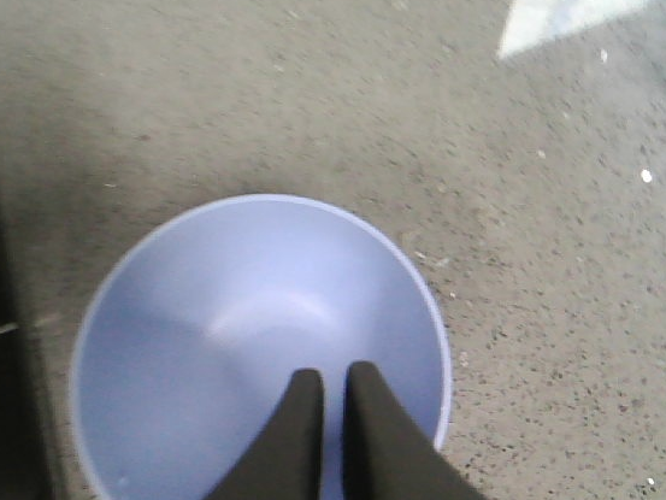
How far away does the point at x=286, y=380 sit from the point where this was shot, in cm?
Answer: 29.7cm from the camera.
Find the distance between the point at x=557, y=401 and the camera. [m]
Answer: It's about 0.293m away.
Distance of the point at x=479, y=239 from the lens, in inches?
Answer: 12.8in from the camera.
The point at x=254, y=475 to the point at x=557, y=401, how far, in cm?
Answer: They're about 25.2cm apart.
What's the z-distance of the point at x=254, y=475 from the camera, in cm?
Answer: 7.6cm, roughly.
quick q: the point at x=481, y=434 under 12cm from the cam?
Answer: No
